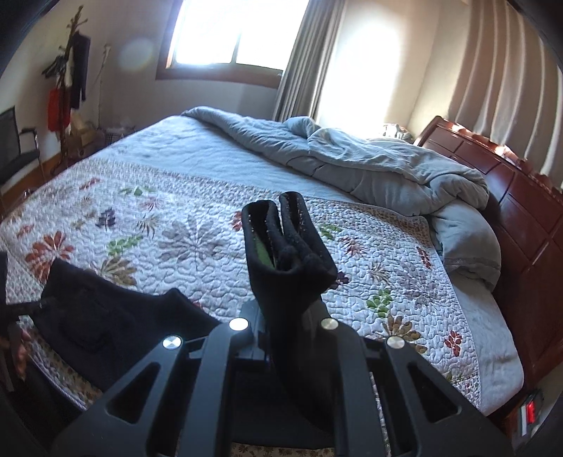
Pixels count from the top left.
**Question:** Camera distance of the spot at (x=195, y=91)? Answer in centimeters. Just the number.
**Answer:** 173.9

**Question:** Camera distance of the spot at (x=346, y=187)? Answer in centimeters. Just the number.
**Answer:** 78.8

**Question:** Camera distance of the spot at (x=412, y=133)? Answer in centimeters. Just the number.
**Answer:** 153.9

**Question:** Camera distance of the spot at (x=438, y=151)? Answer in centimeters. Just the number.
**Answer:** 108.3

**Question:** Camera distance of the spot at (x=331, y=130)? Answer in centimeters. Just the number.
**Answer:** 105.9

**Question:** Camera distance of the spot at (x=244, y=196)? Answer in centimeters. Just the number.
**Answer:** 67.1

